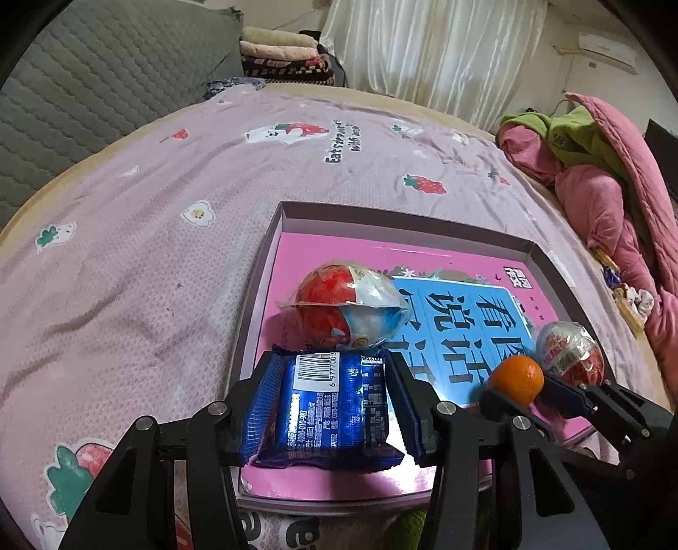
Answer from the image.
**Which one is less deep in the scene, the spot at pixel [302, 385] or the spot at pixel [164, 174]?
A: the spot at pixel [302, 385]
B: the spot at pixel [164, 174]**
A

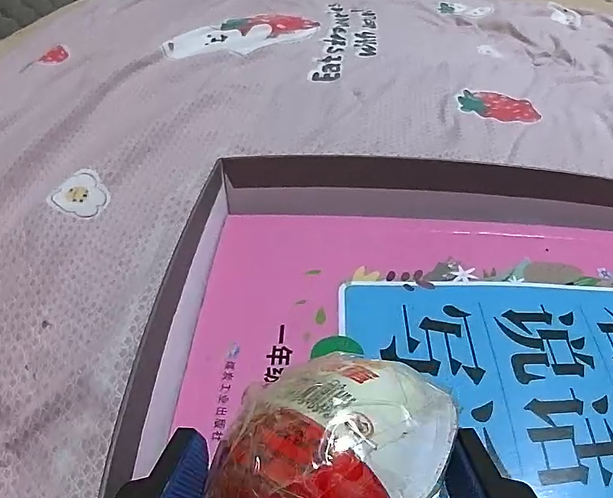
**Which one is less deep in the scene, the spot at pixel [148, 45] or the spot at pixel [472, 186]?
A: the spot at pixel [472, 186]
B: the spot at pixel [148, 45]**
A

